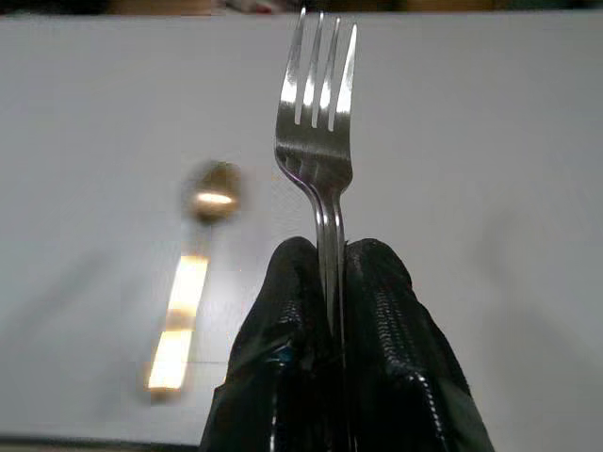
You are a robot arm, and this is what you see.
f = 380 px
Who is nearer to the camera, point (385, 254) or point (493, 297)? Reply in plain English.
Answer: It looks like point (385, 254) is nearer.
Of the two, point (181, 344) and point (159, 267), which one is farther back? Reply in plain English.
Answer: Point (159, 267) is the more distant one.
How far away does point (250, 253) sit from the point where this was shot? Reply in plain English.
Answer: I'd estimate 25.9 centimetres.
